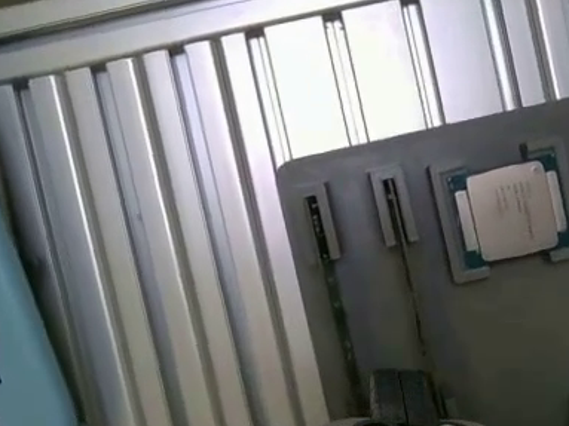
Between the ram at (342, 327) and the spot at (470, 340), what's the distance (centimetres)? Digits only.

6.3

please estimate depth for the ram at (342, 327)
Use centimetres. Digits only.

28.7

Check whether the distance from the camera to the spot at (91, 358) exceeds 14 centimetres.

yes

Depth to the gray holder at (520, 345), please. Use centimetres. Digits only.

27.8

